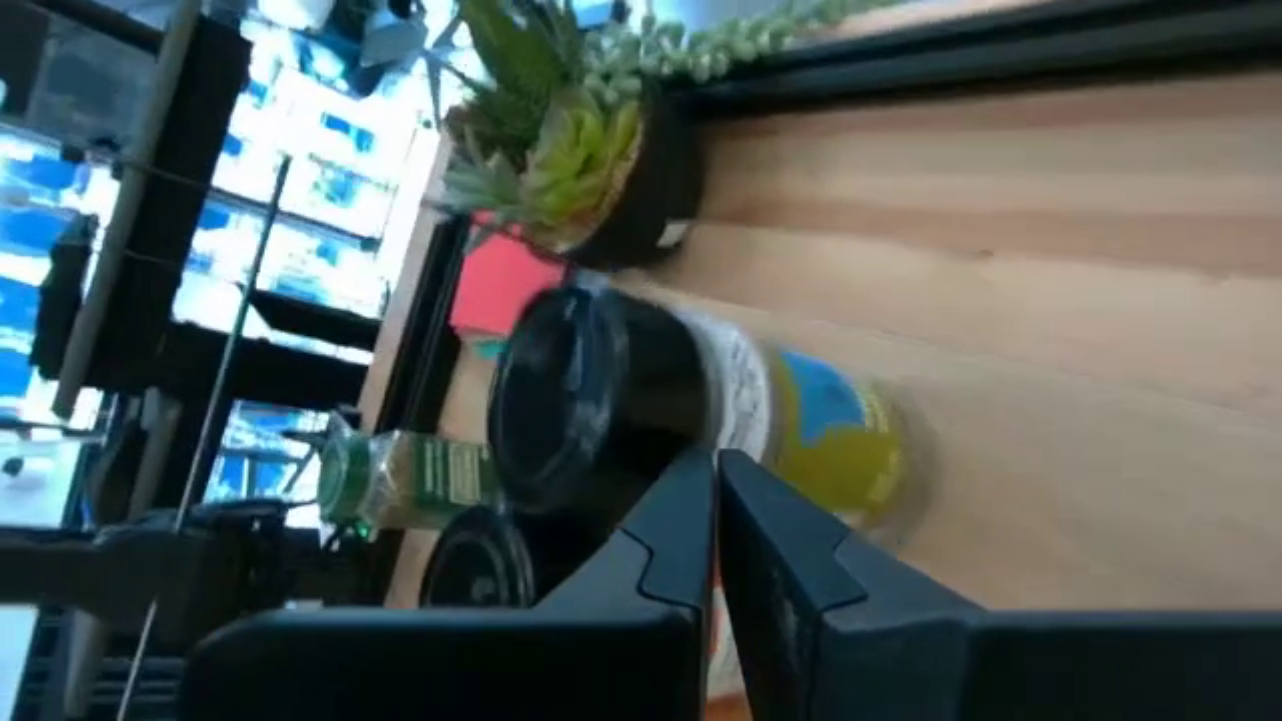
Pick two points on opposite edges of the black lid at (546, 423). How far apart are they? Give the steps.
Real span ≈ 4.0 cm
Opposite edges: (522, 510), (584, 291)
Span in pixels = √((584 − 522)² + (510 − 291)²) = 228 px
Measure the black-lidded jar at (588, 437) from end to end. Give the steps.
Real span ≈ 4.1 cm
Opposite edges: (561, 521), (635, 298)
Span in pixels = √((635 − 561)² + (521 − 298)²) = 235 px
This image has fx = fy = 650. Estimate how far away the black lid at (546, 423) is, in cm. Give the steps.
Distance = focal length × real span / span in pixels = 650 × 4.0 / 228 = 11.4 cm
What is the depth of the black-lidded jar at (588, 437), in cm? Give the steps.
Distance = focal length × real span / span in pixels = 650 × 4.1 / 235 = 11.3 cm
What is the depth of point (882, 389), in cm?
22.9
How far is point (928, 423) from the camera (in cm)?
21.5
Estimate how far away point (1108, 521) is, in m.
0.173
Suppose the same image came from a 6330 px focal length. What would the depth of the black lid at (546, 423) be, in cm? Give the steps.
Distance = focal length × real span / span in pixels = 6330 × 4.0 / 228 = 111.1 cm
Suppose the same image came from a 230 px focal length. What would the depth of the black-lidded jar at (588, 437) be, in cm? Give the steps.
Distance = focal length × real span / span in pixels = 230 × 4.1 / 235 = 4.0 cm
